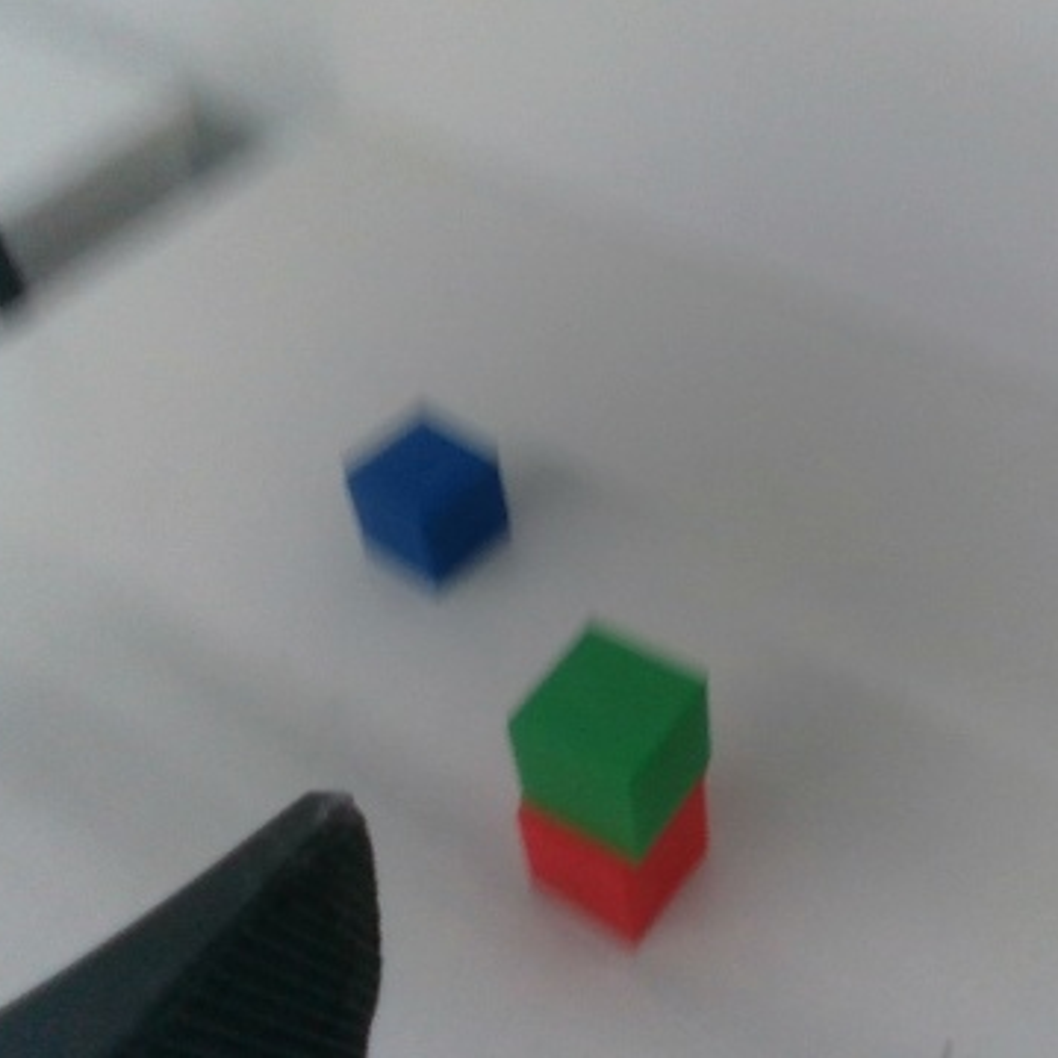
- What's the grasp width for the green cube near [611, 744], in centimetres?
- 6.4 cm
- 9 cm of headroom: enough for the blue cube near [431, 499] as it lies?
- Yes
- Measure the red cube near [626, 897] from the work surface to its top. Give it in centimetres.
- 5.7 cm
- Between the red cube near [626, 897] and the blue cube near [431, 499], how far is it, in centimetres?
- 20.7 cm
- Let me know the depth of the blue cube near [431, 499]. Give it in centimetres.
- 59.2 cm
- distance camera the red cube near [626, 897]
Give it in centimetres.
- 47.8 cm
